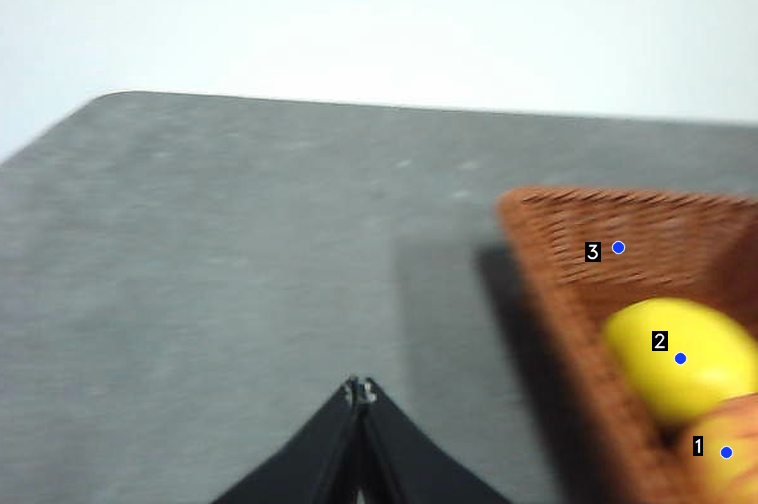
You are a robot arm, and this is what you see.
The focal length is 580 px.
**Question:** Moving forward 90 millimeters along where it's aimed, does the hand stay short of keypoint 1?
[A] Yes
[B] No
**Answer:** [B]

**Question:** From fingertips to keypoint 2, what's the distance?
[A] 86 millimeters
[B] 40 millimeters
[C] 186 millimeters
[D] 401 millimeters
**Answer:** [C]

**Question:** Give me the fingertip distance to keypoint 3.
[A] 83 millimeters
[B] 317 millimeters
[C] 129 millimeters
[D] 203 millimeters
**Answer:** [B]

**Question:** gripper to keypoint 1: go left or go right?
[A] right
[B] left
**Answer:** [A]

